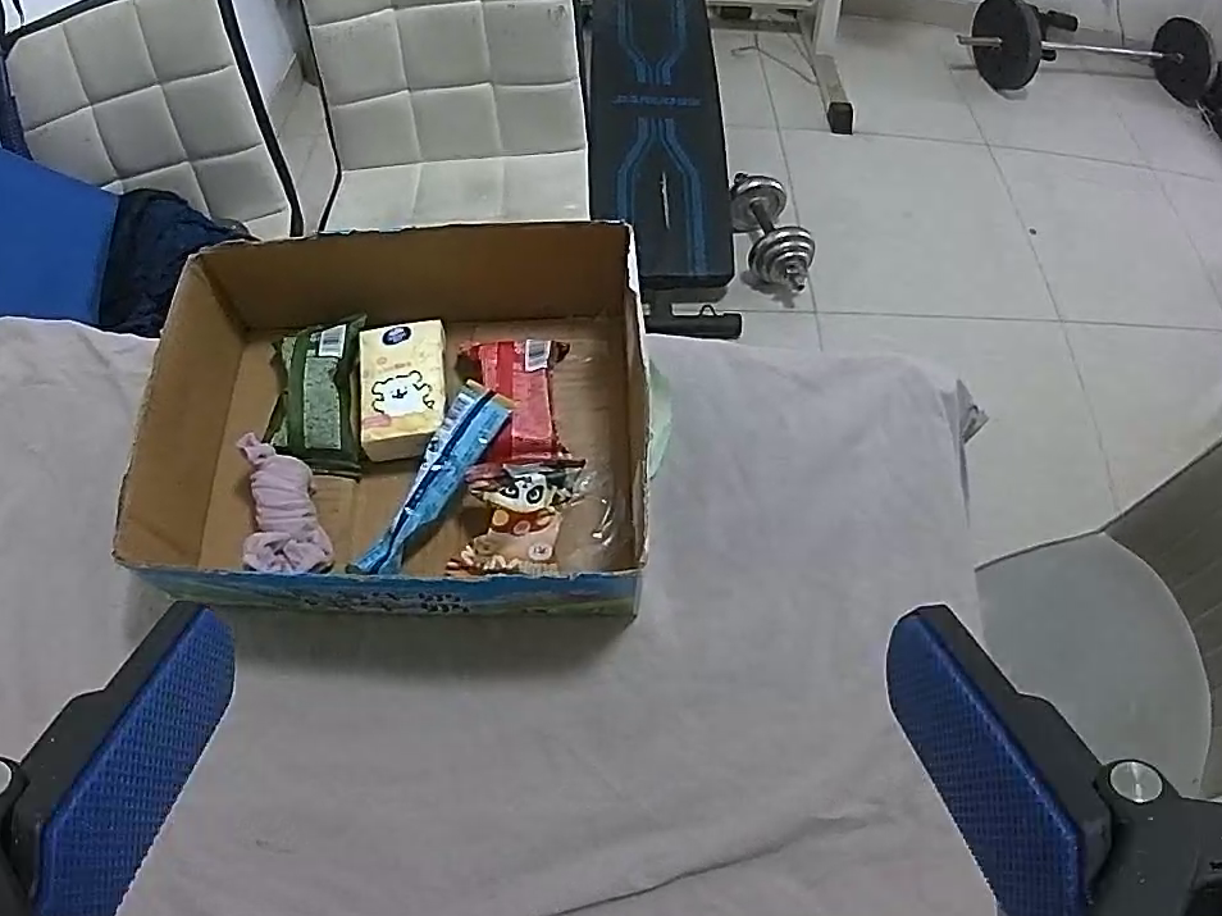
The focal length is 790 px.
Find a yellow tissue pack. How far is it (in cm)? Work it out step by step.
Pixel: (405, 405)
Opposite edges: (401, 323), (403, 459)
Size in the image = sqrt((403 - 401)^2 + (459 - 323)^2) = 136 px
True size ≈ 11.1 cm
Depth = focal length * true size / size in the image = 790 * 11.1 / 136 = 64.5 cm
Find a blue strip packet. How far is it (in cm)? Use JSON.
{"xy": [443, 478], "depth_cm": 57.6}
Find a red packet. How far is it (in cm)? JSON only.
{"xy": [527, 392], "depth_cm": 61.3}
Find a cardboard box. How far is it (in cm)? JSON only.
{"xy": [181, 399], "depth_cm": 58.2}
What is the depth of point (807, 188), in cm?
173.7
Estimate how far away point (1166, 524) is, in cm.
79.4
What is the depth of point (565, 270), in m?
0.63
